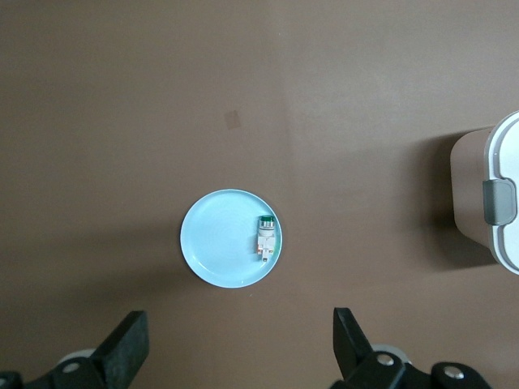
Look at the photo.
Q: In the wrist camera's image, what's the vertical gap between the box located at (507, 195) and the gripper's pointing direction? A rough figure will do. Answer in a sentence.
A: Move 4 centimetres up.
Q: Do you need to move left to be aligned with the blue plate located at (220, 259)?
A: Yes
Q: How far must the arm move sideways so the gripper is aligned with the box located at (507, 195)? A rough figure will do. Tell me briefly.
A: About 35 centimetres right.
Q: How far must the jaws travel forward to reach the level of the box located at (507, 195)? A rough figure will do. Tell me briefly.
A: Roughly 27 centimetres ahead of the tips.
Q: how far do I still have to push forward to be even with the blue plate located at (220, 259)
A rough figure will do. Answer in a sentence.
A: That'd be 42 centimetres.
